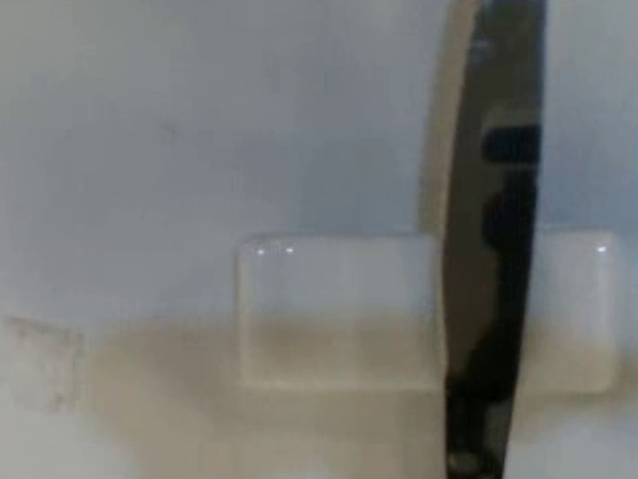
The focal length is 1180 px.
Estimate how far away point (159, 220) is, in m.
0.260
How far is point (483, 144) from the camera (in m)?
0.229
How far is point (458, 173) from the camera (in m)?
0.232
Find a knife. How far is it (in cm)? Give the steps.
Position in the image: (491, 205)
Edges: (446, 343), (518, 349)
Apparent size = √((518 - 446)² + (349 - 343)²) = 72 px
Real size ≈ 1.4 cm
Depth = focal length × real size / apparent size = 1180 × 1.4 / 72 = 22.9 cm
